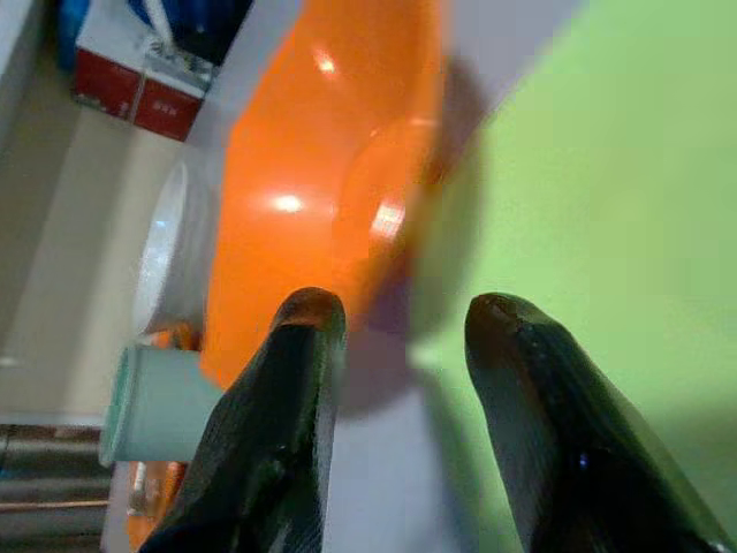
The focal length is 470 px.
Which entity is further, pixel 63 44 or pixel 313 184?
pixel 63 44

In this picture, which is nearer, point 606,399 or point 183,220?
point 606,399

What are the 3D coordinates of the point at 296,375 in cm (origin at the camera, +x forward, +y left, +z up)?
(6.7, 1.0, -1.5)

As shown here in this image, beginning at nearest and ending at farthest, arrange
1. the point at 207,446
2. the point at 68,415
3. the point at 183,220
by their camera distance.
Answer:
the point at 207,446 → the point at 183,220 → the point at 68,415

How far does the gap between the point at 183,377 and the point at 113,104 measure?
740 mm

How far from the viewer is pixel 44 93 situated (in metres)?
0.834

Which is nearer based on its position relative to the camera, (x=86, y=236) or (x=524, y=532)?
(x=524, y=532)

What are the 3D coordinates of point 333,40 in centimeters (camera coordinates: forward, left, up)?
(22.7, 1.8, 11.0)

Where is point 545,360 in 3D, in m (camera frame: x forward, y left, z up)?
(0.068, -0.025, -0.013)

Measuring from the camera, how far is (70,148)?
83.9 centimetres

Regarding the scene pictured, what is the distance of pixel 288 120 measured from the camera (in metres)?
0.256

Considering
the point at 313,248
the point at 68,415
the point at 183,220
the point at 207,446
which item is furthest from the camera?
the point at 68,415

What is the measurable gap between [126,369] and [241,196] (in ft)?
0.553

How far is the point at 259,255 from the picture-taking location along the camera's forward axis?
0.878 ft

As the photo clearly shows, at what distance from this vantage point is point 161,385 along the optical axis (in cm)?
30.7

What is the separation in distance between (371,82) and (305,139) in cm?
5.1

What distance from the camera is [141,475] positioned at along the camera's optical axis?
411mm

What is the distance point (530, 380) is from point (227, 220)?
0.748ft

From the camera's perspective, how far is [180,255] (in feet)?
1.164

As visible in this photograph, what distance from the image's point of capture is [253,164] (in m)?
0.265

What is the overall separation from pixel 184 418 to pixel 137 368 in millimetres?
45

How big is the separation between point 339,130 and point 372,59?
0.142ft

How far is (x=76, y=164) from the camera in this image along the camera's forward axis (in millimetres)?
838
